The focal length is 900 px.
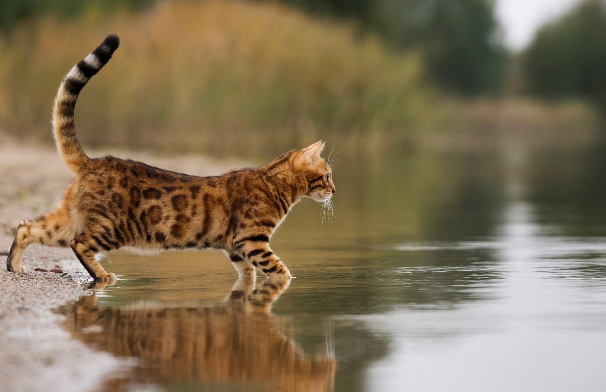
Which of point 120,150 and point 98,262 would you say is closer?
point 98,262

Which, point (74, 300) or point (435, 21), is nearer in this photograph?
point (74, 300)

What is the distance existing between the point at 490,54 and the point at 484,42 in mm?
921

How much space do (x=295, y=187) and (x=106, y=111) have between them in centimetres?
1297

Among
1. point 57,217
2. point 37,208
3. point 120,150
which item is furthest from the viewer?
point 120,150

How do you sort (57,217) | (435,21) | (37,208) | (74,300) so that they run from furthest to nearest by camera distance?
(435,21)
(37,208)
(57,217)
(74,300)

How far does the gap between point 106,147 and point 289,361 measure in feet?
49.2

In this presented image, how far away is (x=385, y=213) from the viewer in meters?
9.85

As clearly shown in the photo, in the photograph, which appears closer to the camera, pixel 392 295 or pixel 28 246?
pixel 392 295

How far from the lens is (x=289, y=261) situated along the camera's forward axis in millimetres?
6352

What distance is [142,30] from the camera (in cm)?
2141

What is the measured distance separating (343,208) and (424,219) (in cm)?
138

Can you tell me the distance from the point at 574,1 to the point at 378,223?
2184 inches

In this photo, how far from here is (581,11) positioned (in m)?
58.6

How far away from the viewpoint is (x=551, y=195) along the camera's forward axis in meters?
12.4

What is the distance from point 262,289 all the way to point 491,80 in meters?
57.4

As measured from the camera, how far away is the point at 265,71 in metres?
21.1

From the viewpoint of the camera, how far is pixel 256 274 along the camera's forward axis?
594 cm

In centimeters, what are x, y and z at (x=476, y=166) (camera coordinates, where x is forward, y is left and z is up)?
(1935, -371, 63)

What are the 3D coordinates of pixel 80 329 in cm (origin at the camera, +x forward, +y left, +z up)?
(380, 94, -56)

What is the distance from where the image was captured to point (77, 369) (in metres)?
3.15

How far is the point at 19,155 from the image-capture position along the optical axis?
47.1ft

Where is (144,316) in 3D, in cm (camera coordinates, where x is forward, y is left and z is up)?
(416, 73, -56)
